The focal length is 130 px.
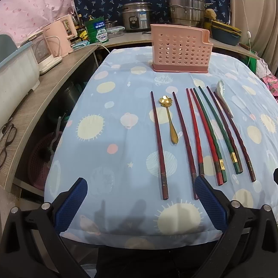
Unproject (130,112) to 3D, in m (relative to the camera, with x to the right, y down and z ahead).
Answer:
(-0.019, -0.054, 0.267)

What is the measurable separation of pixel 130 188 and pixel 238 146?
0.695 ft

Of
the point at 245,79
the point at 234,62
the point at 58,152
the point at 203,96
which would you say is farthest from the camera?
the point at 234,62

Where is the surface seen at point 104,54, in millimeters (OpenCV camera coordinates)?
(-225, -548, 700)

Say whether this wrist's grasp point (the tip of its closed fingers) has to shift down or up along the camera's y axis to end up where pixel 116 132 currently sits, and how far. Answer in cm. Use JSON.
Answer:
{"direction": "up", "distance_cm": 4.7}

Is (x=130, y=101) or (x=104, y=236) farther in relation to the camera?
(x=130, y=101)

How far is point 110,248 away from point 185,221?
125 mm

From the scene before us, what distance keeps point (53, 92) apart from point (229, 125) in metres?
0.46

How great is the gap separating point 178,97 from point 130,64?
232mm

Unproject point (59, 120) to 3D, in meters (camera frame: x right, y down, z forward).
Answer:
(-0.354, -0.083, 0.506)

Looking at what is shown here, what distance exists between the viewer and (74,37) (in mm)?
665

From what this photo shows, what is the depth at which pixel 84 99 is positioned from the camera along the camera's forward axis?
31.7 centimetres

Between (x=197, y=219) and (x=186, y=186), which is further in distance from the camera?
(x=186, y=186)

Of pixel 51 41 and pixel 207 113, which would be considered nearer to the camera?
pixel 207 113

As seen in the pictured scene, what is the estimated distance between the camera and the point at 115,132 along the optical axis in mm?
243

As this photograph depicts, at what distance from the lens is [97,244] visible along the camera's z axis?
151mm

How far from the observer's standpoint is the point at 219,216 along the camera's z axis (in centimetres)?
6.1

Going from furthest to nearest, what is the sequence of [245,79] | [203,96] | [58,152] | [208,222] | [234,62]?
[234,62], [245,79], [203,96], [58,152], [208,222]

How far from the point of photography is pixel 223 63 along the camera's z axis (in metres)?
0.40

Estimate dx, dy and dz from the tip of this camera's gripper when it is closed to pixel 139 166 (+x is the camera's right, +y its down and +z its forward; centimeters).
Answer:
(-0.1, 0.9, 7.1)

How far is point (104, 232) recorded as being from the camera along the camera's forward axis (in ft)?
0.50

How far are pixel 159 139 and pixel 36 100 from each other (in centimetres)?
35.8

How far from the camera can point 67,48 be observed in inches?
20.47

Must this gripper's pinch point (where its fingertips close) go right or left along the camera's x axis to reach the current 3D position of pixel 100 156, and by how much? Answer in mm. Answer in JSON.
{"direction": "left", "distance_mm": 68}

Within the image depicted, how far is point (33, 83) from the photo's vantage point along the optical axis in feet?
1.07

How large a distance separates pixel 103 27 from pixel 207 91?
28.08 inches

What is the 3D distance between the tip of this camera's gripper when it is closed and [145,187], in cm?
6.4
